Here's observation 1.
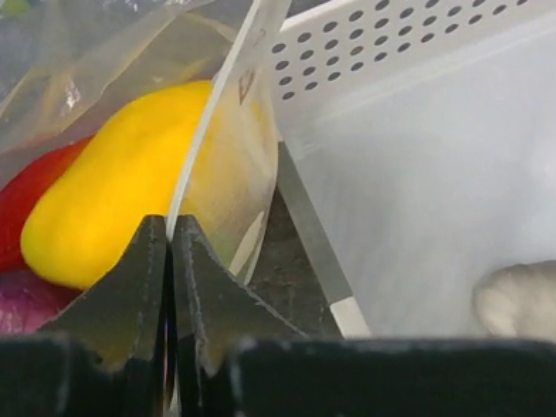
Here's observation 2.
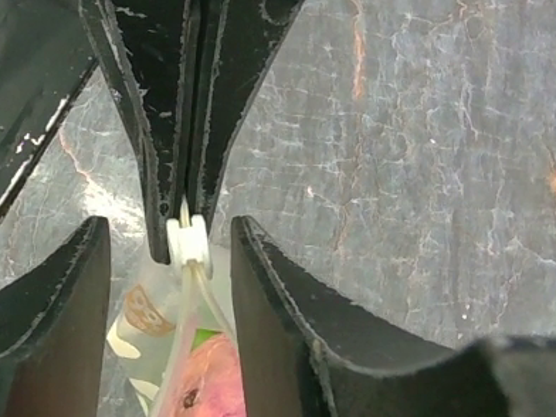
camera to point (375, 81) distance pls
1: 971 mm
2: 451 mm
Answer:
2
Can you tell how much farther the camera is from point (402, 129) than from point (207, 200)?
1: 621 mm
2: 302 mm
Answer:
2
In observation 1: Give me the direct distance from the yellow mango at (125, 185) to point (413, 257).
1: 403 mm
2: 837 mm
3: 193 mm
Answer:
3
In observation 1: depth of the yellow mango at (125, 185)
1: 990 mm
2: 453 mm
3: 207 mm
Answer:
3
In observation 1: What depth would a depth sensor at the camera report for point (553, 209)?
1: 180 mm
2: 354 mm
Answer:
2
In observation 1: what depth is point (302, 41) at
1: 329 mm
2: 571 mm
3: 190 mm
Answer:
1
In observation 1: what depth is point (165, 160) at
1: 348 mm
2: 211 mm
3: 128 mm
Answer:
2
